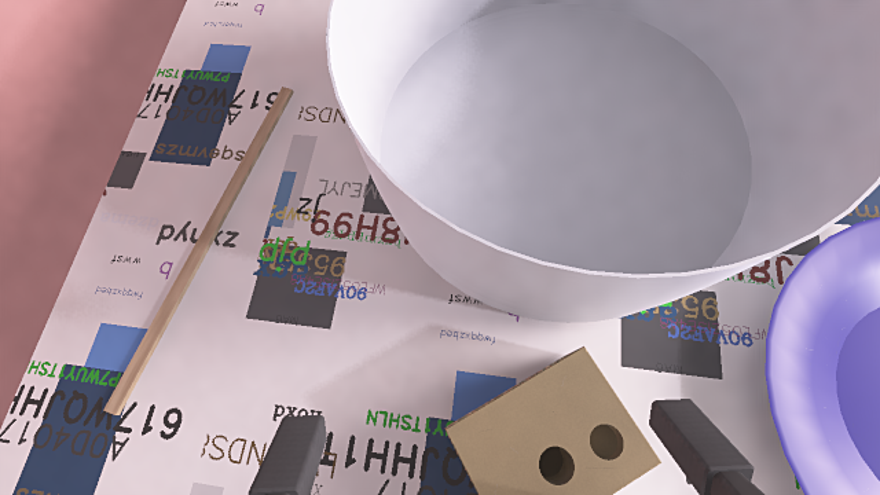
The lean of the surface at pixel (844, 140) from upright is 1°.
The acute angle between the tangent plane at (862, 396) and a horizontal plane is 0°.
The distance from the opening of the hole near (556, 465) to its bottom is 2.5 centimeters.
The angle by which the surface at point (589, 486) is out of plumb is 90°.
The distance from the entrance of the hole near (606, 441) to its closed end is 0.9 centimeters.
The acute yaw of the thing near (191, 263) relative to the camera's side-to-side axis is 71°.
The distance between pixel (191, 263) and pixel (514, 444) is 22.1 centimeters.
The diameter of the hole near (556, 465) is 1.5 centimeters.
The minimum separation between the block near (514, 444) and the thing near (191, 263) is 18.0 centimeters.
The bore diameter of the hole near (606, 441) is 1.5 centimeters.
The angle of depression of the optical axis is 70°.
